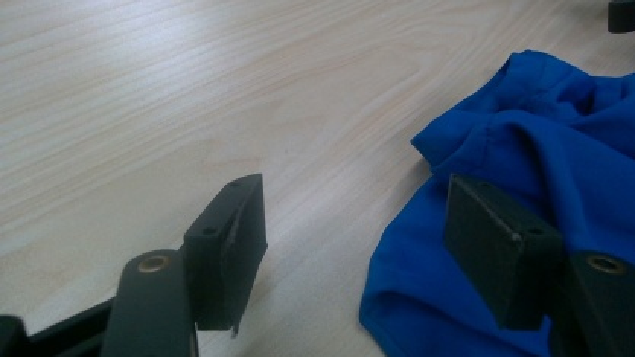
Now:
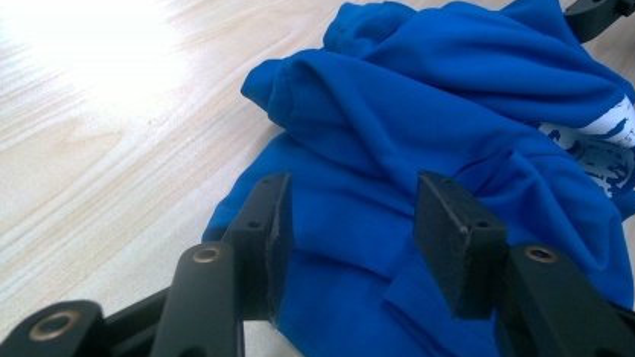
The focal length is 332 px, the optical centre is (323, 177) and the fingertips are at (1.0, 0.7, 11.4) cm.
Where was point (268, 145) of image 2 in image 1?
[415, 194]
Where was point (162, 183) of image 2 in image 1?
[303, 223]
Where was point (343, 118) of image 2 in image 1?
[540, 186]
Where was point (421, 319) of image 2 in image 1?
out of view
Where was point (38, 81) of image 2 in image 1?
[176, 94]
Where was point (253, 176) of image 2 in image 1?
[401, 228]
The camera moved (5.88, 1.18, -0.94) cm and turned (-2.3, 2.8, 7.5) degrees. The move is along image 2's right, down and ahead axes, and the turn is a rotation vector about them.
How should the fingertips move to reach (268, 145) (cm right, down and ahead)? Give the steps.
In image 1: (415, 194)
Lens distortion: small
Corrected for the turn = (415, 194) rotated by (2.3, -2.8, -7.5) degrees = (398, 170)
Shift in x = 398 - 268 = 130 px
Pixels from centre = 398 - 323 = 75 px
Depth = (focal length · move right - pixels from centre · move ahead) / shift = (332 · 5.88 - 75 · (-0.94)) / 130 = (1952.16 - (-70.5)) / 130 = 2022.66 / 130 = 15.6 cm
Right of the camera = (x - centre x) · depth / focal length = (268 - 323) · 15.6 / 332 = -2.6 cm
Down from the camera = (y - centre y) · depth / focal length = (145 - 177) · 15.6 / 332 = -1.5 cm
Offset = (right, down, depth) - fingertips = (-2.6, -1.5, 15.6) - (1.0, 0.7, 11.4) = (-3.6, -2.2, 4.2) cm
Between the fingers? no
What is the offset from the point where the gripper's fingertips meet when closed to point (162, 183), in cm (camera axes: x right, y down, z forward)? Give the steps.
In image 1: (303, 223)
Lens distortion: small
Corrected for the turn = (303, 223) rotated by (2.3, -2.8, -7.5) degrees = (292, 213)
Shift in x = 292 - 162 = 130 px
Pixels from centre = 292 - 323 = -31 px
Depth = (focal length · move right - pixels from centre · move ahead) / shift = (332 · 5.88 - (-31) · (-0.94)) / 130 = (1952.16 - 29.14) / 130 = 1923.02 / 130 = 14.8 cm
Right of the camera = (x - centre x) · depth / focal length = (162 - 323) · 14.8 / 332 = -7.2 cm
Down from the camera = (y - centre y) · depth / focal length = (183 - 177) · 14.8 / 332 = 0.3 cm
Offset = (right, down, depth) - fingertips = (-7.2, 0.3, 14.8) - (1.0, 0.7, 11.4) = (-8.2, -0.4, 3.4) cm
Between the fingers? no
